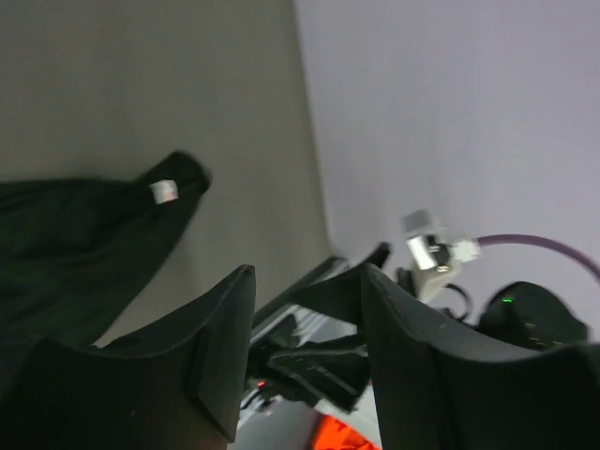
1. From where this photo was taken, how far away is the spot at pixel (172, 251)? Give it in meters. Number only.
0.490
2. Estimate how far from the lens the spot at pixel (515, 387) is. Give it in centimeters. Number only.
4.3
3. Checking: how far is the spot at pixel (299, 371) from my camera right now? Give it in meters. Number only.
0.309
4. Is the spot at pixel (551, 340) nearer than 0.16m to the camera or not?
No.
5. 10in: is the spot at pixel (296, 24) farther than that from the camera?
Yes.
